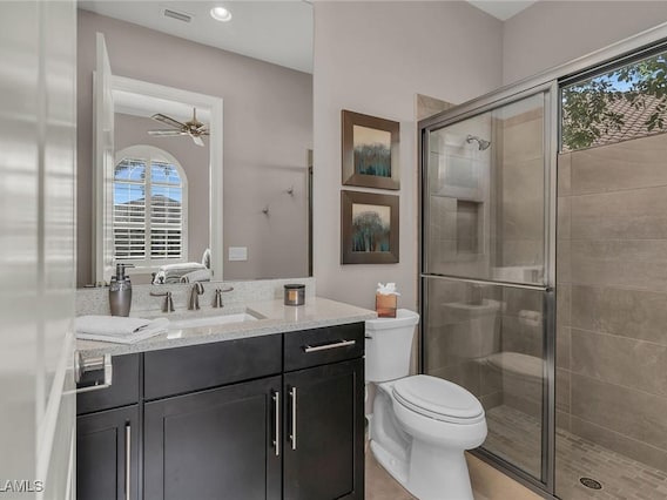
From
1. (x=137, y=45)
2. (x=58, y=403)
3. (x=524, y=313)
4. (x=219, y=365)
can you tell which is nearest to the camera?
(x=58, y=403)

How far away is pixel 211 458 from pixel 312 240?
1142 millimetres

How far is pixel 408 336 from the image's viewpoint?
1949 millimetres

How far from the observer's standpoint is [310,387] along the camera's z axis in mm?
1389

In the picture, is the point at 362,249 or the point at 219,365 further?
the point at 362,249

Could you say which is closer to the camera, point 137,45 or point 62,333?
point 62,333

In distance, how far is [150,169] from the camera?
159cm

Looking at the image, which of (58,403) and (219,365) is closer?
(58,403)

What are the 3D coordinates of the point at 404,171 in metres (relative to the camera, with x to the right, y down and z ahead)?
(0.47, -0.51, 2.36)

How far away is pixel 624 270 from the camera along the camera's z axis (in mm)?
2101

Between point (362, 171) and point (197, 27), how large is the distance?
1.09 meters

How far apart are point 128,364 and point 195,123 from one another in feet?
3.64

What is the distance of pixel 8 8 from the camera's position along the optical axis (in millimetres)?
214

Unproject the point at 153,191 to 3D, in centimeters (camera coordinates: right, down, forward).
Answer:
(-79, -25, 159)

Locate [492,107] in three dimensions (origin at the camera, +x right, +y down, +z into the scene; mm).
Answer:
(876, -784, 1986)

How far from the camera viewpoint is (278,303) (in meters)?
1.80

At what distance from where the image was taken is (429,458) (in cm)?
165

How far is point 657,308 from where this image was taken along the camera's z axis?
6.46 ft

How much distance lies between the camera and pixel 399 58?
233 centimetres

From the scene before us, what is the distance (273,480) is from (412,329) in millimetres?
1001

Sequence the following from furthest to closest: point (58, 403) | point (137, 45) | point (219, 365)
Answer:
point (137, 45), point (219, 365), point (58, 403)

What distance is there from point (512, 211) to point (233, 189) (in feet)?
4.82

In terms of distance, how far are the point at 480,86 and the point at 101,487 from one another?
3.14m
